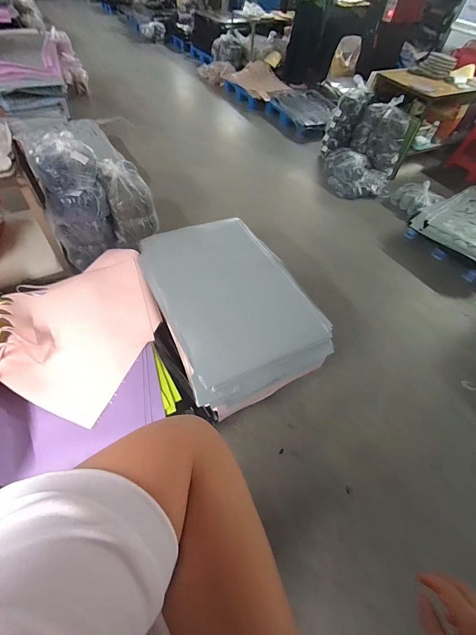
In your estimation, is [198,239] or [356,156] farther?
[356,156]

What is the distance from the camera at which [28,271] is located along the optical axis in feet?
5.169

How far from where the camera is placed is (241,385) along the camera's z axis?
45.30 inches

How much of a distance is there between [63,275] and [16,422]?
94.5 centimetres

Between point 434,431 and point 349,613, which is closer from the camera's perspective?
point 349,613

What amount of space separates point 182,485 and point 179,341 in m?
1.048

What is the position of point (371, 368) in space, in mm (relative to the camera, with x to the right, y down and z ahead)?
(738, 281, 1661)

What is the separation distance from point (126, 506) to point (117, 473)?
0.071 ft

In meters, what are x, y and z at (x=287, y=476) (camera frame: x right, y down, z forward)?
(0.209, 0.678, 1.285)

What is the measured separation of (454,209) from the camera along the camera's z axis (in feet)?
6.673

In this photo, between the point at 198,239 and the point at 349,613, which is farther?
the point at 198,239

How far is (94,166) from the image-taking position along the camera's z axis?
1.388 m

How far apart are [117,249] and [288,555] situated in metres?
1.593

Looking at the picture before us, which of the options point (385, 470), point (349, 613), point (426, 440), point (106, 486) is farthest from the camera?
point (426, 440)

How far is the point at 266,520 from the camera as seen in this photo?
1.192 metres

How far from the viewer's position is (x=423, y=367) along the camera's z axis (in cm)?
155.3

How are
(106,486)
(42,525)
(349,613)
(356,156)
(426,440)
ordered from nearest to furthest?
(42,525), (106,486), (349,613), (426,440), (356,156)

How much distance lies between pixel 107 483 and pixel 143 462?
0.072ft

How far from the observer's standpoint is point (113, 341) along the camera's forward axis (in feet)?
4.200

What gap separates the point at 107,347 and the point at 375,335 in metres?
1.416

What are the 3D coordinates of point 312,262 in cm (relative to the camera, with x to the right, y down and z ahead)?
(50.5, -37.1, 199.9)

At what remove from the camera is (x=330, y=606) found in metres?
1.034

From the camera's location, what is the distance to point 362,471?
4.724 feet
